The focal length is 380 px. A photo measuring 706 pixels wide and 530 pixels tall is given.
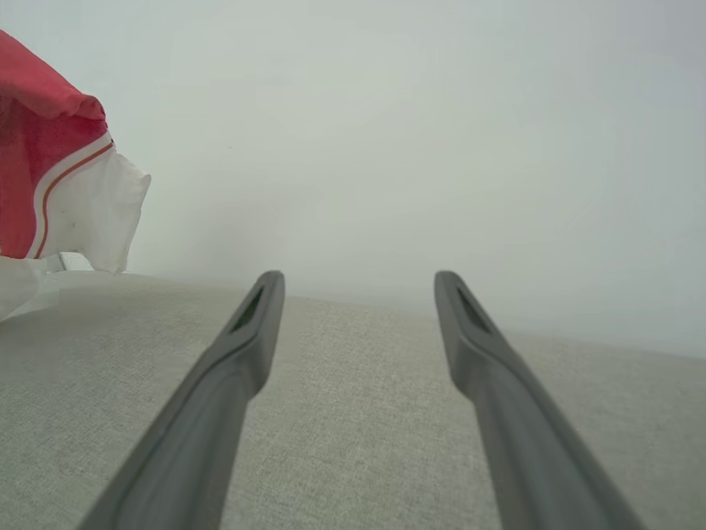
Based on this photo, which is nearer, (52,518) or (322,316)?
(52,518)

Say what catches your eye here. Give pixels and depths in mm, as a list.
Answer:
- pale wall (478,142): 478 mm

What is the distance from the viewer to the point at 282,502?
0.21 m

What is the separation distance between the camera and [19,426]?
0.864 feet

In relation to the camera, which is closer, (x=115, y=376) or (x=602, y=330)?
(x=115, y=376)

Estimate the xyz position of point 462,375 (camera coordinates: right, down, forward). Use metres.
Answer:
(0.025, 0.025, 0.085)

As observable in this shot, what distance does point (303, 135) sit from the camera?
1.846 ft

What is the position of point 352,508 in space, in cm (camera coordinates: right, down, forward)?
(-0.1, 13.2, 20.2)

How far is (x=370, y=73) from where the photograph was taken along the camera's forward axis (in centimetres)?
49.6

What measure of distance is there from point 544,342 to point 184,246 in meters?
0.66

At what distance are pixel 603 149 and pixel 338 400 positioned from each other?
0.42 meters

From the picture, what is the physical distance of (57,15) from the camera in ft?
2.13

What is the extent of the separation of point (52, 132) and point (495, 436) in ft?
1.39

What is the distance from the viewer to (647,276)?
463mm

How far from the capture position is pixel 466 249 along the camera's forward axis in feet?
1.75

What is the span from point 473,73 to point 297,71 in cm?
24.5

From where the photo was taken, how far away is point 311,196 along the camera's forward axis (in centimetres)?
59.5

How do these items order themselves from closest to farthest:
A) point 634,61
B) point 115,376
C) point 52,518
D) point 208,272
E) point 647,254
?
1. point 52,518
2. point 115,376
3. point 634,61
4. point 647,254
5. point 208,272
